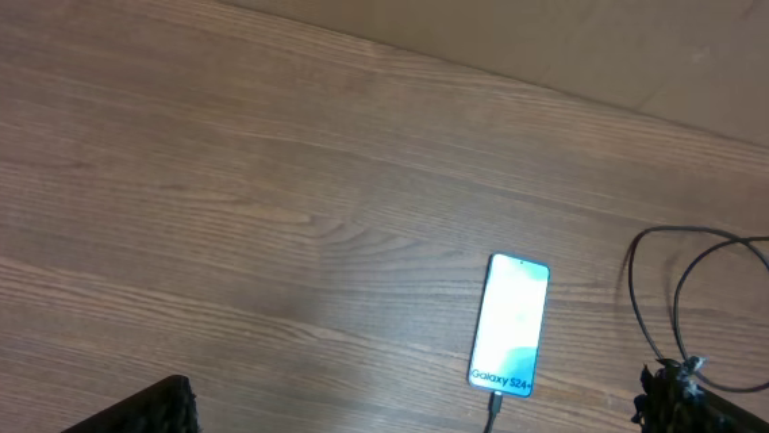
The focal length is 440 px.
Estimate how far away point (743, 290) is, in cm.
57.8
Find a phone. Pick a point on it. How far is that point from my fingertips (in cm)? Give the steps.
Where the fingertips would meet: at (403, 400), depth: about 9.5 cm
Phone: at (504, 359), depth: about 50.4 cm
Forward = object depth - fingertip depth = 50.4 - 9.5 = 40.9 cm
Right of the fingertips: about 11.2 cm
Down from the fingertips: about 9.8 cm
Total distance = sqrt(forward^2 + right^2 + down^2) = sqrt(40.9^2 + 11.2^2 + 9.8^2) = 43.5 cm
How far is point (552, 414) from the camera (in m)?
0.51
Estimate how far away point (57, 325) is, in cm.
45.2
